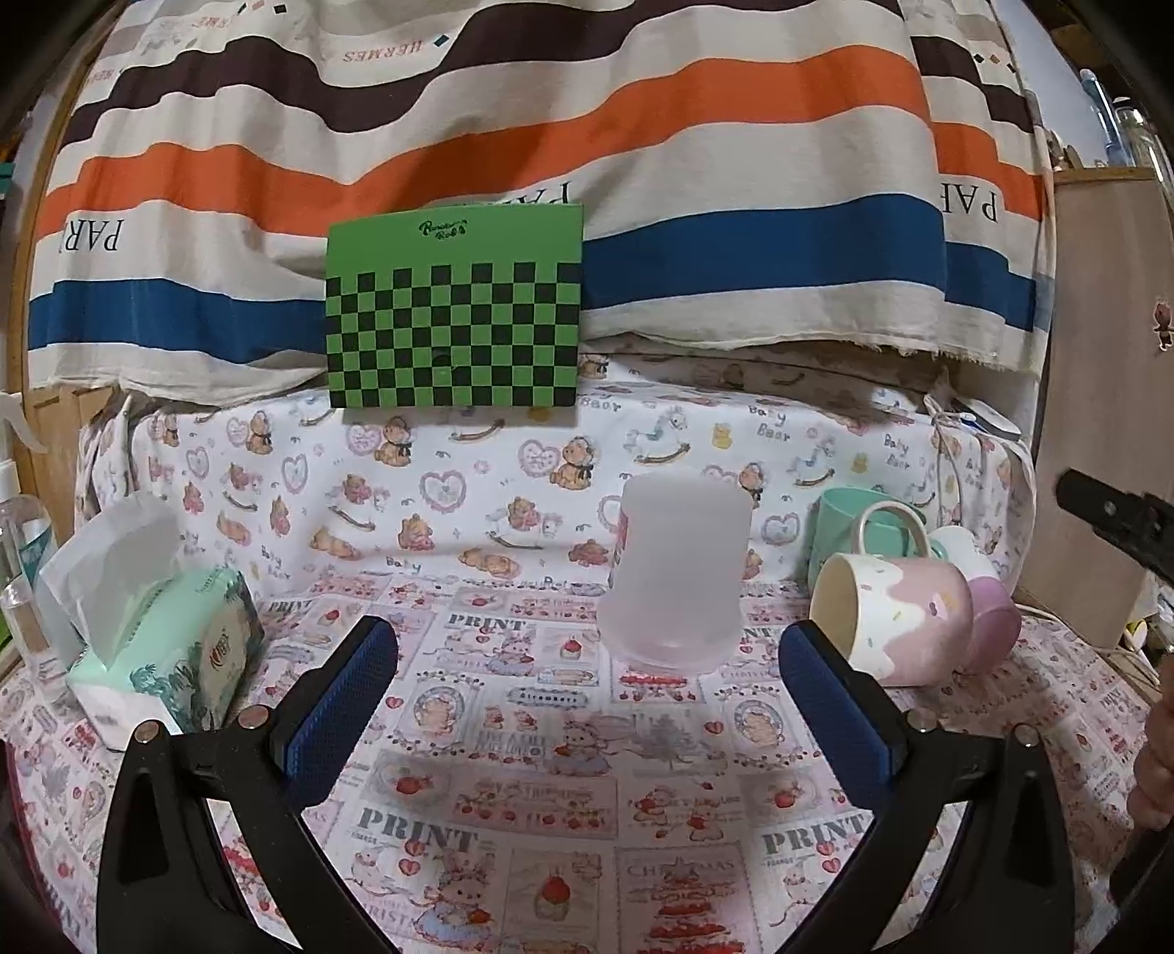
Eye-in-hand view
From end to end, how long is the frosted cup at column 670, row 614?
Answer: roughly 4.7 inches
